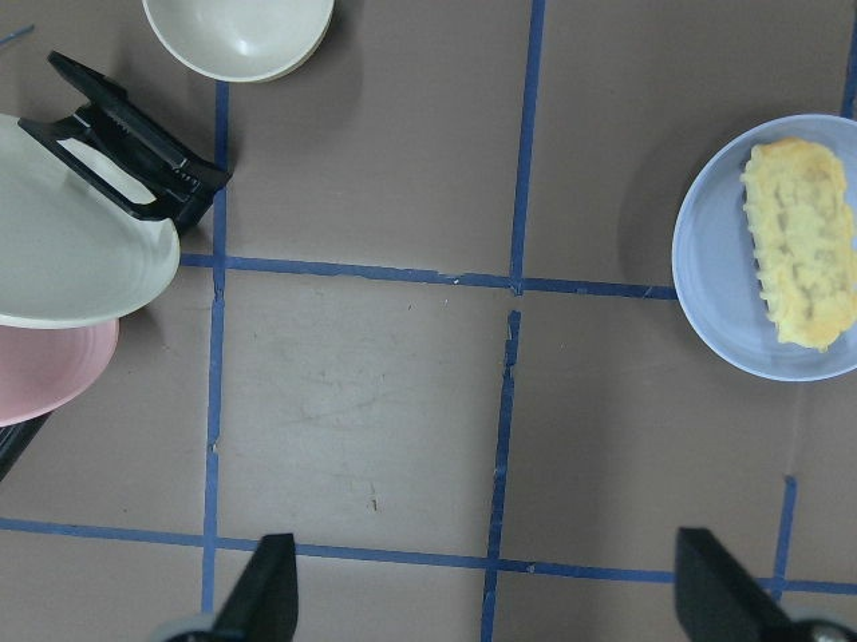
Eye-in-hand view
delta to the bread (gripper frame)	244 mm right, then 103 mm up, then 293 mm forward.
